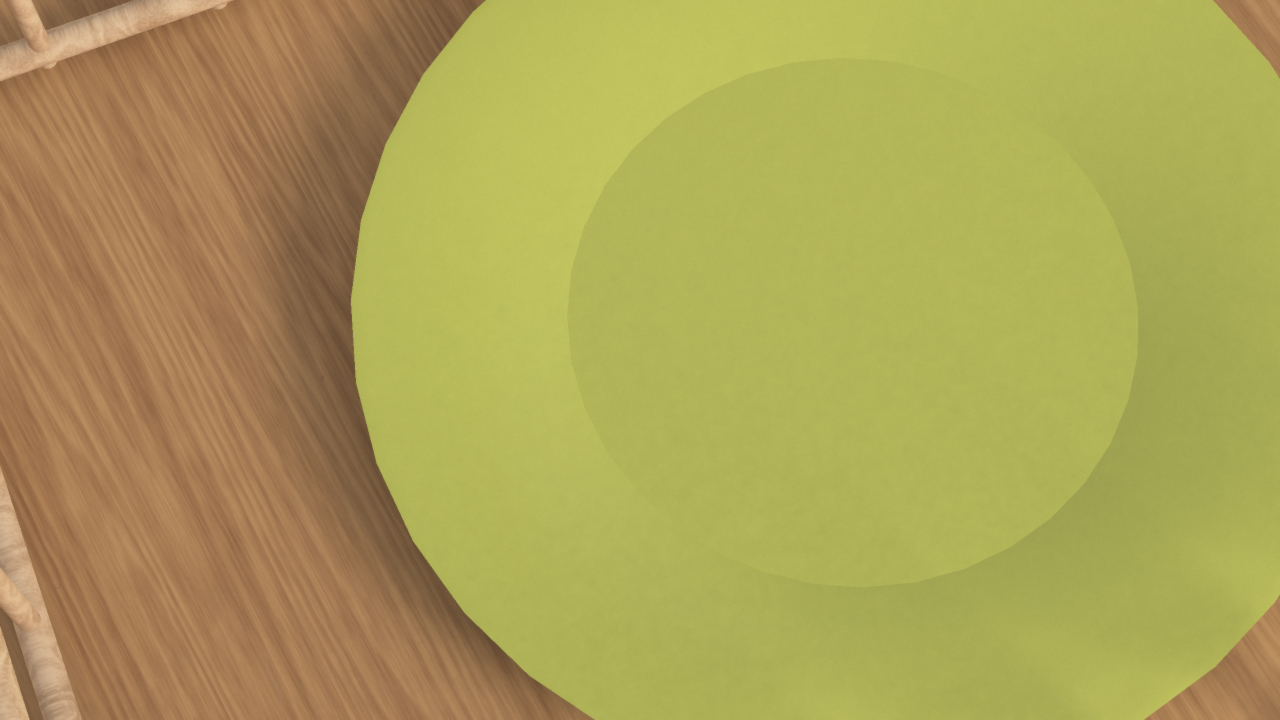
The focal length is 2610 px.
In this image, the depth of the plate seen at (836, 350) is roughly 63 centimeters.
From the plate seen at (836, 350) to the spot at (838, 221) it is 3 centimeters.
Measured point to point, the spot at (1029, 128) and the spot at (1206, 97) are 4 centimeters apart.
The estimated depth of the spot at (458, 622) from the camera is 61 centimeters.
